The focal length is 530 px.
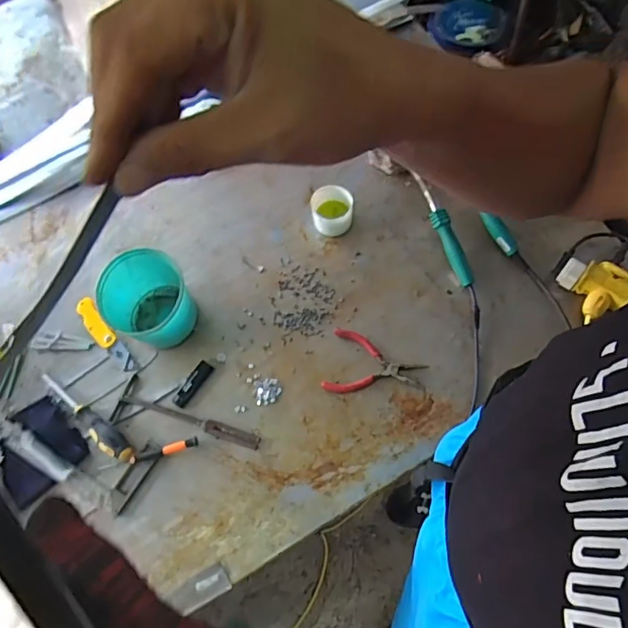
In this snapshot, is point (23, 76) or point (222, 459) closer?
point (222, 459)

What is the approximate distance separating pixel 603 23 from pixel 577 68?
217.1cm

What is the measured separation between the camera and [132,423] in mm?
797

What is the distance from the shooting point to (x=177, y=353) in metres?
0.85

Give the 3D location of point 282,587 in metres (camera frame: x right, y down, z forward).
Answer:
(-0.083, 0.725, 1.367)

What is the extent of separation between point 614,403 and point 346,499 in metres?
0.51

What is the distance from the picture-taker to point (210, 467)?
767 millimetres

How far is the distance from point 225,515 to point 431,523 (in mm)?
292

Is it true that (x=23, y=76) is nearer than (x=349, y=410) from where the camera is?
No

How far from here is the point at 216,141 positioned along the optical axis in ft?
0.69

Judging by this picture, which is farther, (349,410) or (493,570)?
(349,410)

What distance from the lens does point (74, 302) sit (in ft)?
2.83

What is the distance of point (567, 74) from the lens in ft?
1.11

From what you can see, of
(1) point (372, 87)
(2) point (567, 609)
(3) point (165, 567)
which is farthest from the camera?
(3) point (165, 567)

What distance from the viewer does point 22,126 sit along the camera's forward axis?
1059mm

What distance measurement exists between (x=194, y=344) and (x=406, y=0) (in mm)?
788

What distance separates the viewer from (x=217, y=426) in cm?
78.5

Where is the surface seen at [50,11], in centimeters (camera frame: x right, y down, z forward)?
(-51.4, -58.7, 110.2)

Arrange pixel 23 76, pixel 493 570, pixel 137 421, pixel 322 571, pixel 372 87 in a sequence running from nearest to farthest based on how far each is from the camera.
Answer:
pixel 372 87 < pixel 493 570 < pixel 137 421 < pixel 23 76 < pixel 322 571

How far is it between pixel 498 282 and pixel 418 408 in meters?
0.24

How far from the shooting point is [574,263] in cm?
81.4

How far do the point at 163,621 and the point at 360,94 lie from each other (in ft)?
0.68

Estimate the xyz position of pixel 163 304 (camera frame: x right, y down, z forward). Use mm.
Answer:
(-243, -12, 881)
